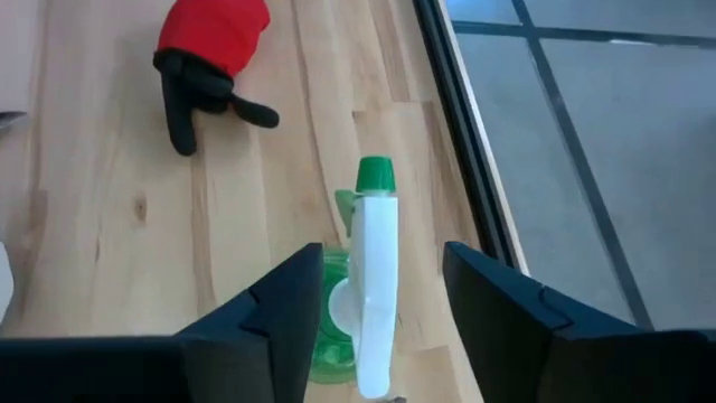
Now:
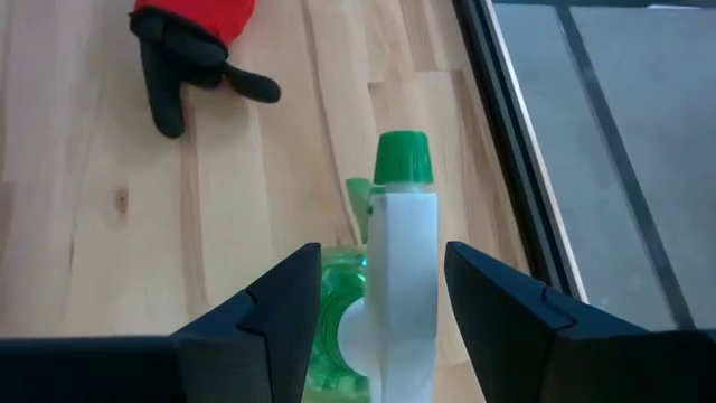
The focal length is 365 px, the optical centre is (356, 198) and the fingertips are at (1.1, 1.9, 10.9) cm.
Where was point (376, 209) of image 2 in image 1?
[357, 211]
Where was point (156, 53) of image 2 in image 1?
[174, 85]
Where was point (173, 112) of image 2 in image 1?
[188, 134]
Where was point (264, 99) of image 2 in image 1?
[264, 124]
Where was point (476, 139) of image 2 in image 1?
[443, 161]
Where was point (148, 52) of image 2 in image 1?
[168, 84]
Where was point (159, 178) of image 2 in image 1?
[173, 190]
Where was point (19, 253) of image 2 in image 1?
[52, 253]
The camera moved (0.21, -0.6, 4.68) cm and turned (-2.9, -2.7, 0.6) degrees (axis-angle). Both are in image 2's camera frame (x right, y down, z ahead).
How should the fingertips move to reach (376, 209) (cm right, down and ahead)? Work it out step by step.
In image 1: (357, 211)
Lens distortion: small
Corrected for the turn = (357, 211) rotated by (2.9, 2.7, -0.6) degrees = (374, 192)
Shift in y = 192 - 209 = -17 px
Pixels from centre = 192 - 198 = -6 px
Depth = (focal length * move down - pixels from centre * move ahead) / shift = (365 * (-0.6) - (-6) * 4.68) / (-17) = (-219 - (-28.08)) / (-17) = -190.92 / (-17) = 11.2 cm
Right of the camera = (x - centre x) * depth / focal length = (376 - 356) * 11.2 / 365 = 0.6 cm
Down from the camera = (y - centre y) * depth / focal length = (209 - 198) * 11.2 / 365 = 0.3 cm
From the fingertips = (right, down, depth) - fingertips = (0.6, 0.3, 11.2) - (1.1, 1.9, 10.9) = (-0.5, -1.6, 0.3) cm
Would closing now pinch that exact spot? maybe
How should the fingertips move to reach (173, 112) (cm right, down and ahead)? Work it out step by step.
In image 1: (188, 134)
Lens distortion: small
Corrected for the turn = (188, 134) rotated by (2.9, 2.7, -0.6) degrees = (206, 118)
Shift in x = 206 - 173 = 33 px
Pixels from centre = 206 - 356 = -150 px
Depth = (focal length * move right - pixels from centre * move ahead) / shift = (365 * 0.21 - (-150) * 4.68) / 33 = (76.65 - (-702)) / 33 = 778.65 / 33 = 23.6 cm
Right of the camera ~ -12.0 cm
Down from the camera ~ -5.6 cm
From the fingertips = (right, down, depth) - fingertips = (-12.0, -5.6, 23.6) - (1.1, 1.9, 10.9) = (-13.1, -7.5, 12.7) cm
Would closing now pinch that exact spot? no
